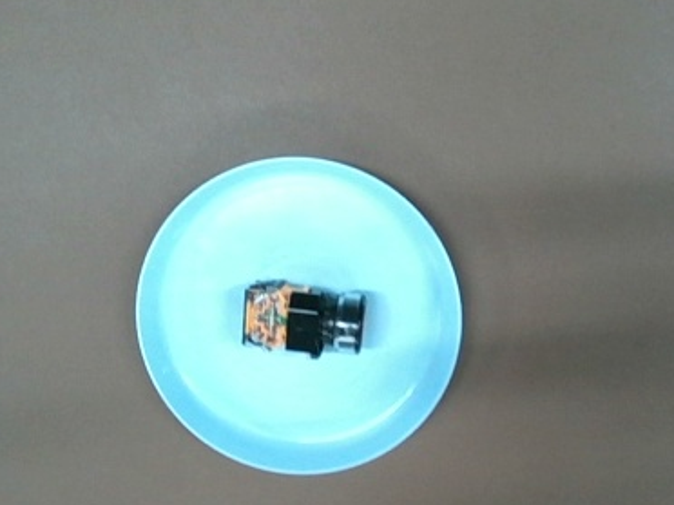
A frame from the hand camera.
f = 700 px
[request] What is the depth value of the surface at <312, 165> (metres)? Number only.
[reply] 0.393
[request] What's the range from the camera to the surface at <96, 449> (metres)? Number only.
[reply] 0.443
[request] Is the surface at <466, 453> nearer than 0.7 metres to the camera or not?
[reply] yes
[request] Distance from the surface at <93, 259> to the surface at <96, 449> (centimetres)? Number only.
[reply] 12.2
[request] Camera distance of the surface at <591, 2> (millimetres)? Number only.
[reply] 383
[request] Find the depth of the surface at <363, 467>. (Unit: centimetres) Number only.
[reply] 43.0
